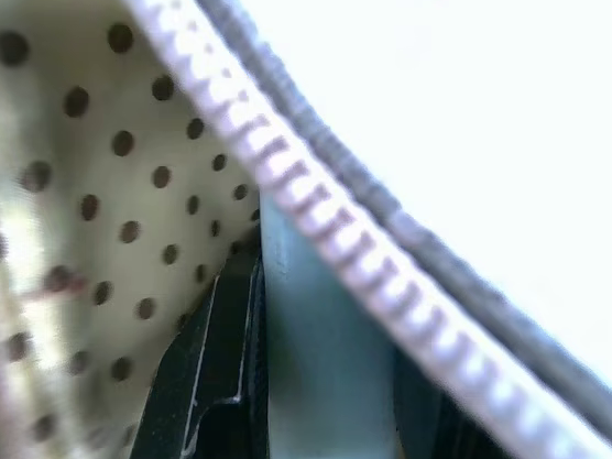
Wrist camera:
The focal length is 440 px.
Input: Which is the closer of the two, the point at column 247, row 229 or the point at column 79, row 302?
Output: point at column 79, row 302
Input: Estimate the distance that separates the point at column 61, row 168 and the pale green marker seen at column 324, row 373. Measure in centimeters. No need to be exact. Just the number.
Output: 5
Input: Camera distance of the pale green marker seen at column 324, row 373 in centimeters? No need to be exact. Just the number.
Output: 8
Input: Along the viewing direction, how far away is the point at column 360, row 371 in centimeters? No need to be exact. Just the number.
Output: 8
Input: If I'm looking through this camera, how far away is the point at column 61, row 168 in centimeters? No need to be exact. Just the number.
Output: 6
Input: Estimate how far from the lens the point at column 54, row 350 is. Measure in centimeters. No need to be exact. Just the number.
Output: 6
